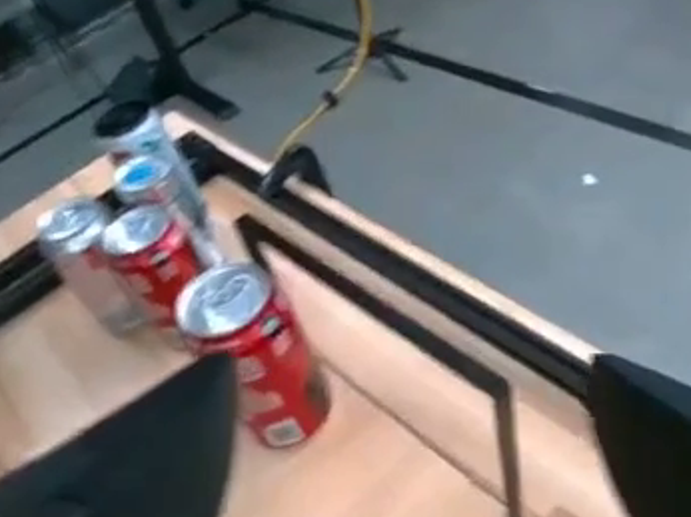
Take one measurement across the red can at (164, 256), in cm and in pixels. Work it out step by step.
Physical size: about 6.1 cm
Edges: (127, 285), (189, 238)
Size in the image = sqrt((189 - 127)^2 + (285 - 238)^2) = 78 px
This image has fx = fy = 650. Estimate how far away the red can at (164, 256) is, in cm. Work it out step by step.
Distance from the camera = focal length * physical size / size in the image = 650 * 6.1 / 78 = 50.8 cm
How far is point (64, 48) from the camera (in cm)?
336.6
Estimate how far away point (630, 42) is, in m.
2.31
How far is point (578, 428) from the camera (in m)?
0.44
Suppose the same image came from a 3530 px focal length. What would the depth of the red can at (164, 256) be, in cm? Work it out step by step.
Distance from the camera = focal length * physical size / size in the image = 3530 * 6.1 / 78 = 276.1 cm
